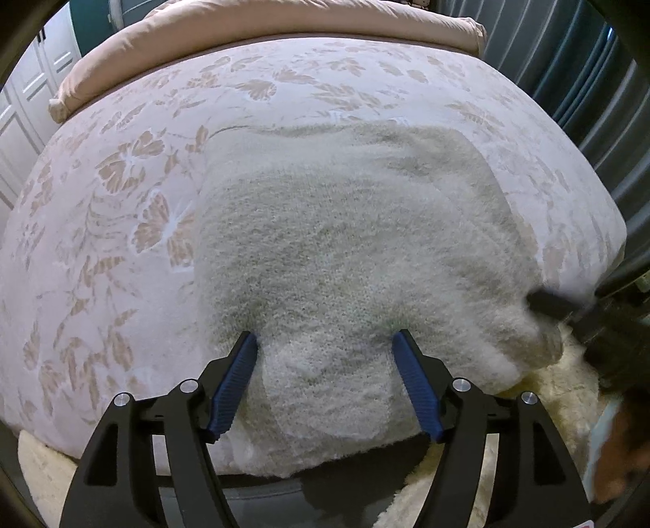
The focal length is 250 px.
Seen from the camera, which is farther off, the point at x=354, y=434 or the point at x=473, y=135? The point at x=473, y=135
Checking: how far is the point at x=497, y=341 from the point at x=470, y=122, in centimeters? 40.4 centimeters
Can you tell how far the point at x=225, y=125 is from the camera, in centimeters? 27.5 centimeters
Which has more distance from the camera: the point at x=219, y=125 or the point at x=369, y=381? The point at x=219, y=125
